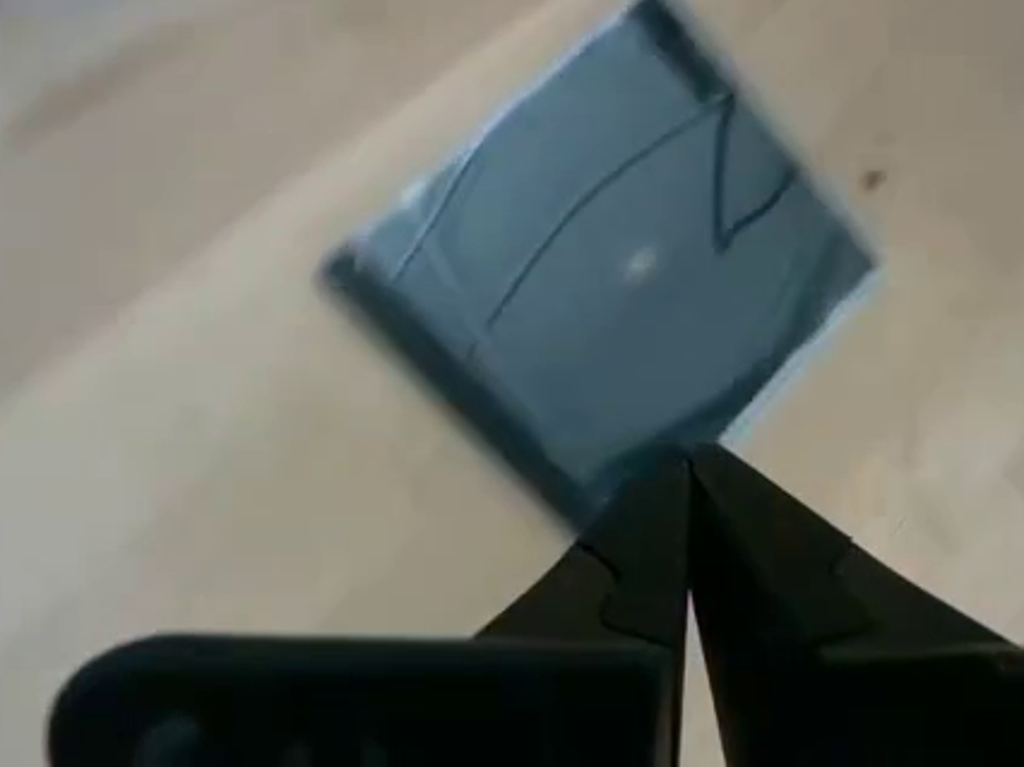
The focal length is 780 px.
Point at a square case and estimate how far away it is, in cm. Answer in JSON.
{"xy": [604, 284], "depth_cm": 24.7}
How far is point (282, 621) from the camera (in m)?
0.21
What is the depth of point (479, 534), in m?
0.23
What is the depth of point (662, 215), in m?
0.26
